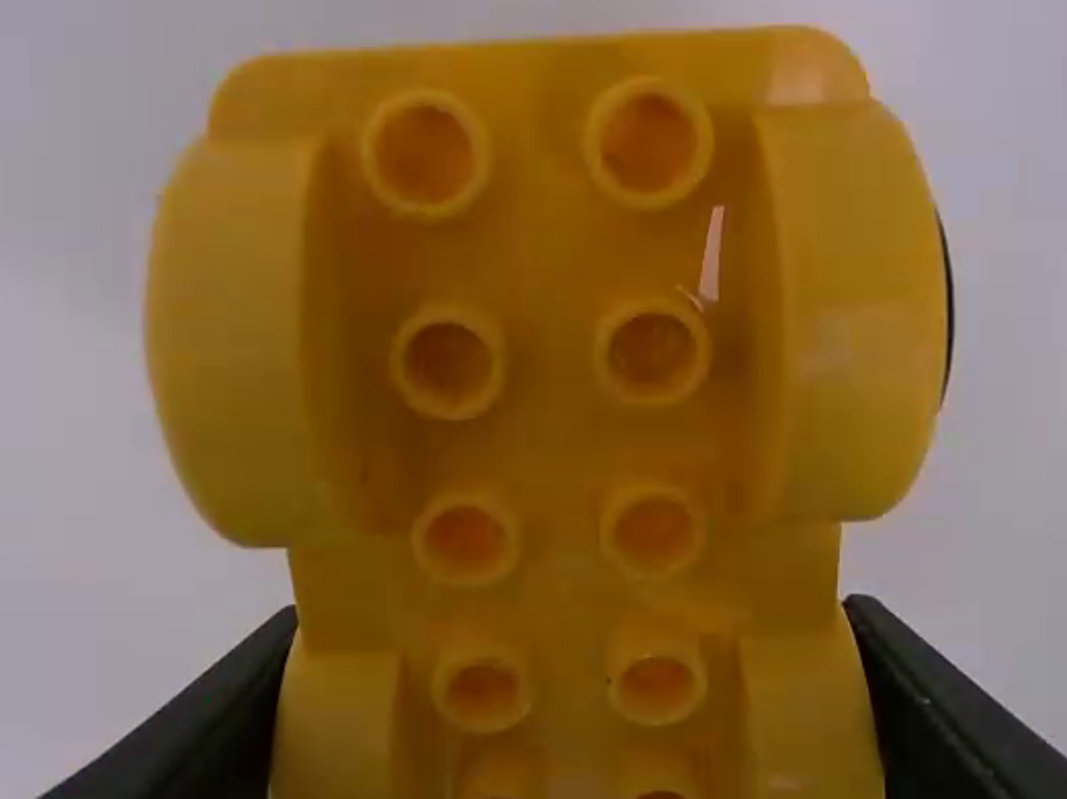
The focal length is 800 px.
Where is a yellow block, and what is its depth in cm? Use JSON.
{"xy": [539, 341], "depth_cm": 6.7}
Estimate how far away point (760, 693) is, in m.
0.072
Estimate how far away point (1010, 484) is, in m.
0.173
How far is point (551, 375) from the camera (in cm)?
6.8
